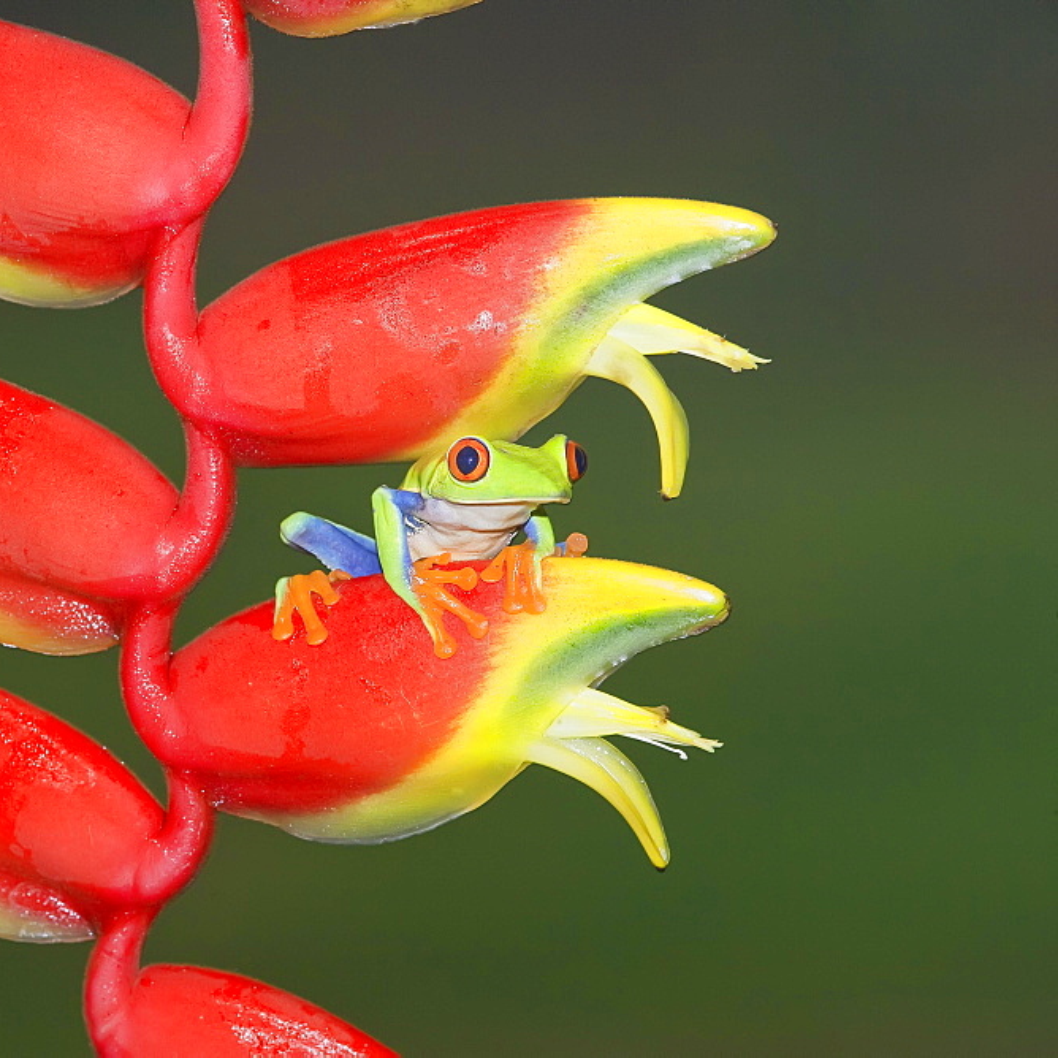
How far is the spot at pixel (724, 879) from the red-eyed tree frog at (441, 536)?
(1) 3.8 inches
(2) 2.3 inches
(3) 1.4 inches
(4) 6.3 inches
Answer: (1)
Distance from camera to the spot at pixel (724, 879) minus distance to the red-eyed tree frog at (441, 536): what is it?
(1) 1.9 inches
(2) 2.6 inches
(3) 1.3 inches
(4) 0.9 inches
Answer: (2)
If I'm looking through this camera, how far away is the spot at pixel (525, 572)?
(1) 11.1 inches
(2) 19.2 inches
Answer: (1)
